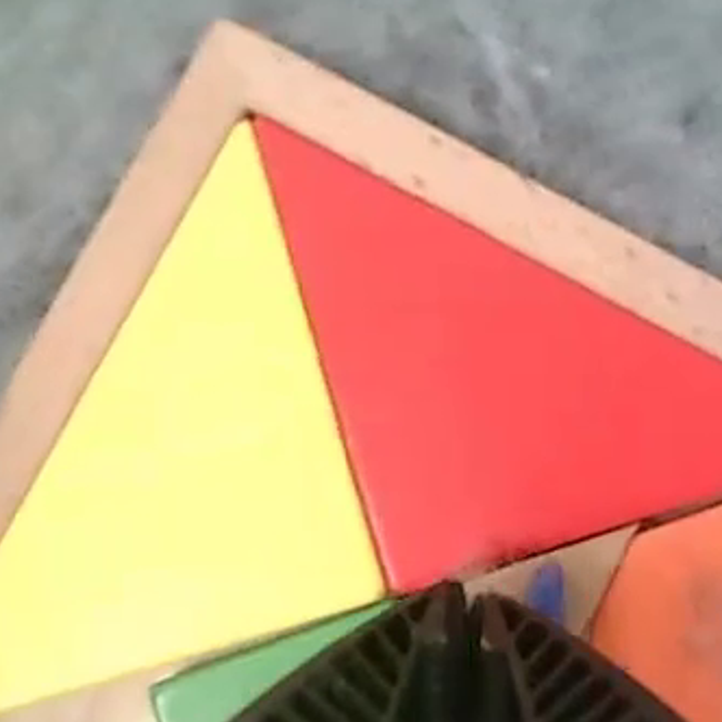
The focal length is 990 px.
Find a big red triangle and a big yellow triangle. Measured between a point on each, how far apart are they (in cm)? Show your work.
Big red triangle: pixel (523, 418), depth ≈ 13.6 cm
Big yellow triangle: pixel (188, 525), depth ≈ 13.6 cm
Gap in the image plane ≈ 4.8 cm
Depth gap = 13.6 - 13.6 = 0.0 cm
Total distance = sqrt(gap in the image plane^2 + depth gap^2) = sqrt(4.8^2 + 0.0^2) = 4.8 cm
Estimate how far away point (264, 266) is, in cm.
13.7
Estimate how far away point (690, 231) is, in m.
0.145
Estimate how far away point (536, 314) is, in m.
0.136
